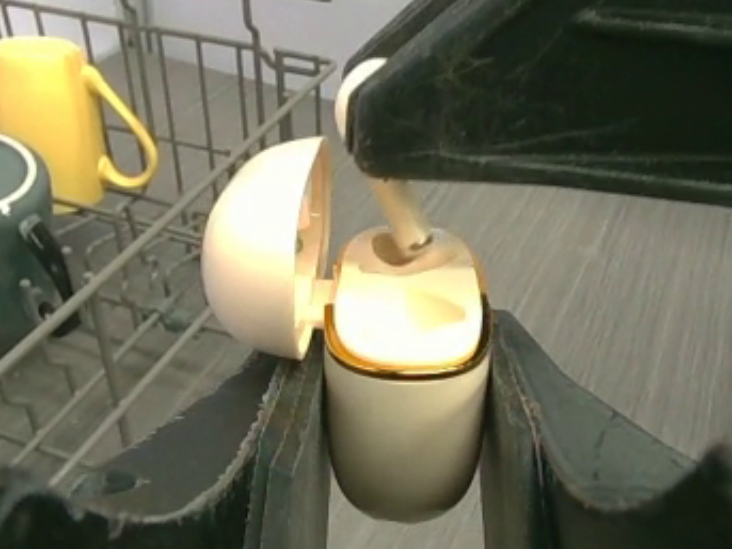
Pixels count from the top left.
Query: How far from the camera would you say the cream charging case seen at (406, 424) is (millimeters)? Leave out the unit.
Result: 108
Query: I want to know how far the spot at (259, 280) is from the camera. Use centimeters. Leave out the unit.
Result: 10.4
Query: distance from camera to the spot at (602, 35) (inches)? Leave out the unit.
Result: 4.4
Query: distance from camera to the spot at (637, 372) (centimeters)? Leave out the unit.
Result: 53.1
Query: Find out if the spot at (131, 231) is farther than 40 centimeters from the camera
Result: yep
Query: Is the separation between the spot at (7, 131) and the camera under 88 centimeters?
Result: yep
